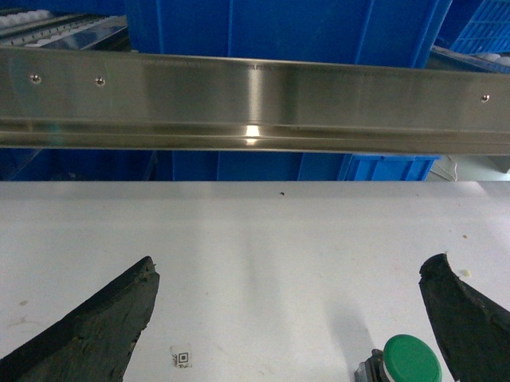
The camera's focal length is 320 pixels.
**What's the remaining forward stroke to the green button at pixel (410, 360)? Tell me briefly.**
Still 2.1 inches.

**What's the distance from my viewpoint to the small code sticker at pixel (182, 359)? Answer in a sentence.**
It's 10.6 inches away.

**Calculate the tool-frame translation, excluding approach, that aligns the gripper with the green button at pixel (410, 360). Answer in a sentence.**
Go 3.6 inches right and 5.0 inches down.

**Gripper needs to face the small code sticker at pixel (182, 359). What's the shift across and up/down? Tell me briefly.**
2.9 inches left and 7.2 inches down.

